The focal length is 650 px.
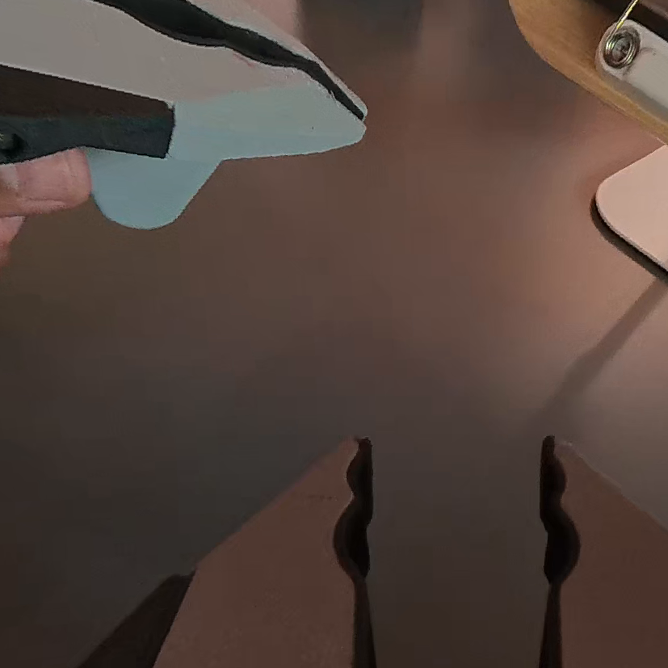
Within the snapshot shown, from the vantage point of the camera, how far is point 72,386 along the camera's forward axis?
242 millimetres

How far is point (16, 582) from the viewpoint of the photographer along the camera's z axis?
19.2 centimetres

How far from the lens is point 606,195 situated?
32.7 centimetres

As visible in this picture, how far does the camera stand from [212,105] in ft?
0.60

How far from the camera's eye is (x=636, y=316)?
27.6 cm

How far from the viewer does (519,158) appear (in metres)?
0.35

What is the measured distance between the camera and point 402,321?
0.27 m

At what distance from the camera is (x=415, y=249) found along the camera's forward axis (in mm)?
299

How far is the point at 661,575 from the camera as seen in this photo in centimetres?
8.1
